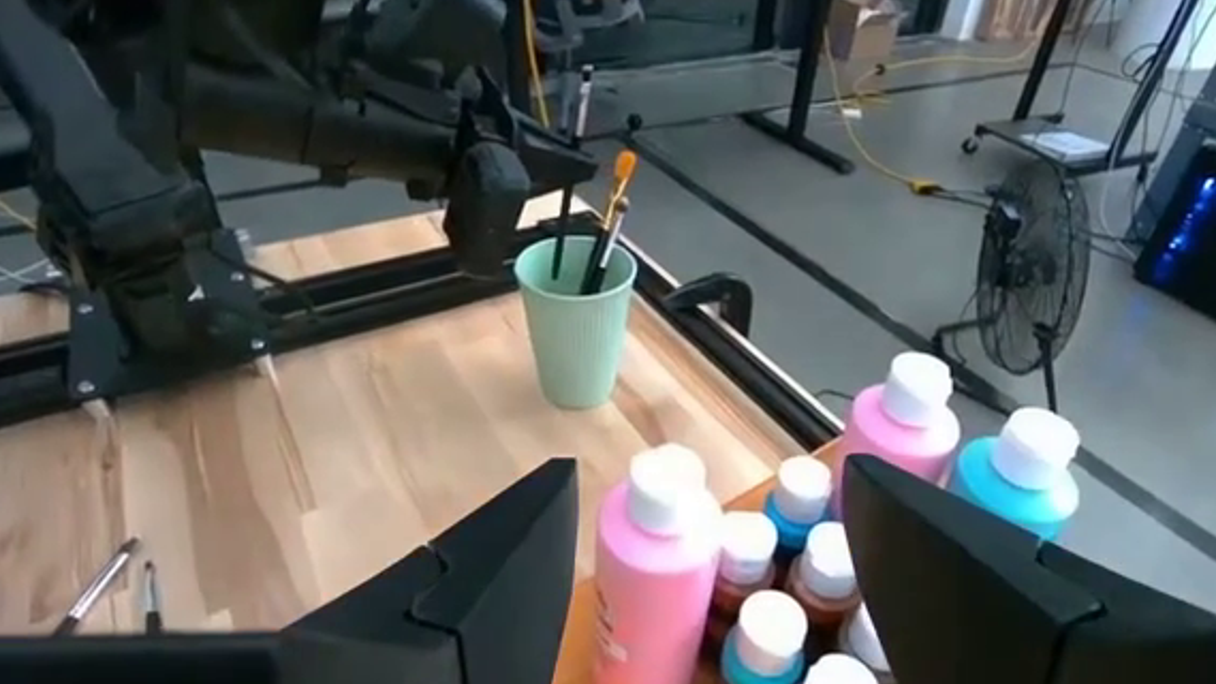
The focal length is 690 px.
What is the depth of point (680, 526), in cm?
25.2
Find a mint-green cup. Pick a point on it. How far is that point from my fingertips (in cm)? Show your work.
Where the fingertips would meet: at (724, 479), depth ≈ 10.9 cm
Mint-green cup: at (575, 321), depth ≈ 45.5 cm
Ahead = object depth - fingertip depth = 45.5 - 10.9 = 34.6 cm
Right of the fingertips ≈ -6.4 cm
Down from the fingertips ≈ -4.5 cm
Total distance = sqrt(ahead^2 + right^2 + down^2) = sqrt(34.6^2 + (-6.4)^2 + (-4.5)^2) = 35.5 cm
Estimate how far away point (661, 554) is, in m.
0.251
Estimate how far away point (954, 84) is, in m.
4.304
